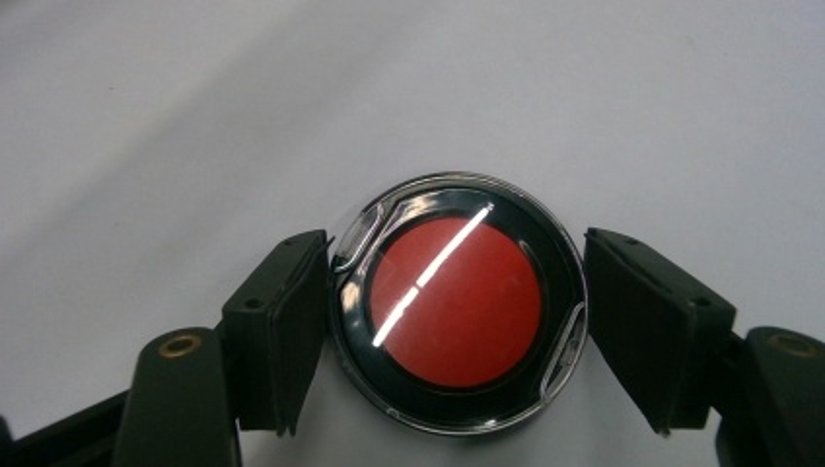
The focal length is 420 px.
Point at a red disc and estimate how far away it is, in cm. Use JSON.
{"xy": [458, 300], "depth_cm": 8.7}
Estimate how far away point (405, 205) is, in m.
0.093
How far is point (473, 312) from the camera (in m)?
0.086
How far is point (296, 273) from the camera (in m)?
0.075
